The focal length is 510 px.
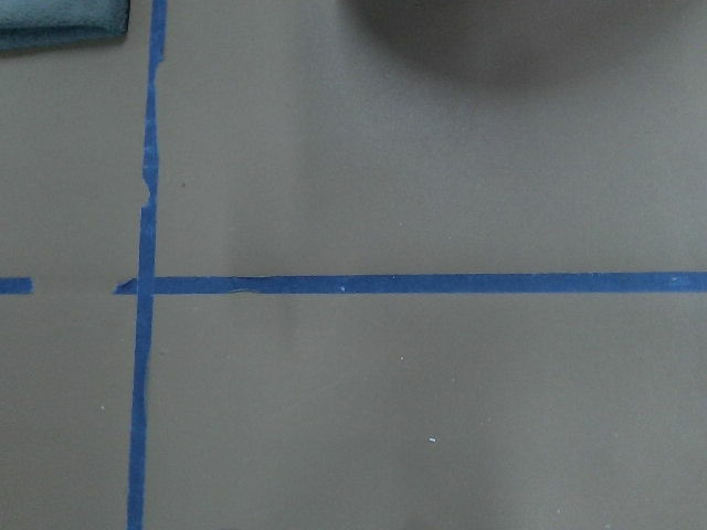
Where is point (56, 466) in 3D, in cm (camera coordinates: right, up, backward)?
(-16.9, -11.5, -28.8)

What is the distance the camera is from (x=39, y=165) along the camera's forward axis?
0.306 m

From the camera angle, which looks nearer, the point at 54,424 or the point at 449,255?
the point at 449,255

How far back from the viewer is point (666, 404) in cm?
24.8

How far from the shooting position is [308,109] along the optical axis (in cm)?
28.6

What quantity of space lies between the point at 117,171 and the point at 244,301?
110 mm

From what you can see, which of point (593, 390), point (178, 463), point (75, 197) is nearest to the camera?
point (593, 390)

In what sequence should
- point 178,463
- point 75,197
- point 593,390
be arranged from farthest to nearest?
point 75,197 → point 178,463 → point 593,390

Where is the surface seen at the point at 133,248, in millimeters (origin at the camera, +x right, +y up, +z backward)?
(-127, 8, -293)

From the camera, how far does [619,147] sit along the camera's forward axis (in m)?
0.261

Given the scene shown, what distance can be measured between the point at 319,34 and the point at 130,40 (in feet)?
0.379

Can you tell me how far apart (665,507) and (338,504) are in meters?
0.159

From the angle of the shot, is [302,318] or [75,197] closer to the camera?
[302,318]

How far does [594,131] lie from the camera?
26.4cm

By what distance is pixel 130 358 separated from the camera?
0.944ft

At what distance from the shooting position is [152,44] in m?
0.303

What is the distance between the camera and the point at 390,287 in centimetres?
27.1

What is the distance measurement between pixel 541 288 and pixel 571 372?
44mm

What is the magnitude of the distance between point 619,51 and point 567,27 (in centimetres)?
3.0

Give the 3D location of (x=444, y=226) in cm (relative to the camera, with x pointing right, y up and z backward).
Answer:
(4.7, 1.9, -27.0)

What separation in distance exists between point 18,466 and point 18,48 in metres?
0.252

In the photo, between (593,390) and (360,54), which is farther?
(360,54)

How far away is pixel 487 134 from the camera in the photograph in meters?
0.271
